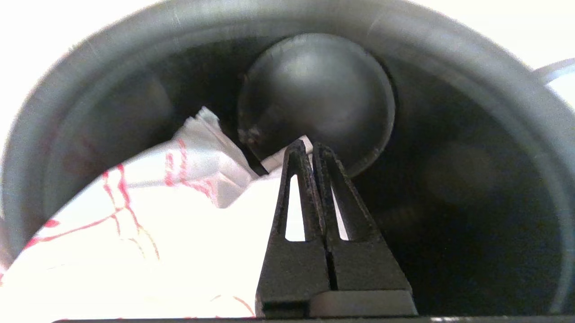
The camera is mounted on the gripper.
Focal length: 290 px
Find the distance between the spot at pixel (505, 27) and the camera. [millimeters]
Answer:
268 mm
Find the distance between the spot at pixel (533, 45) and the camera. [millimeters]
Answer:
272 mm
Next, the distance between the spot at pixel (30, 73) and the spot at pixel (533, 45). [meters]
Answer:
0.578 m
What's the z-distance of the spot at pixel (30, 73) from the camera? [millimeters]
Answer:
356 mm
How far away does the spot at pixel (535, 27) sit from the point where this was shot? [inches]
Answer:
10.4 in
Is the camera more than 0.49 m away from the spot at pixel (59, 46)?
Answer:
nope
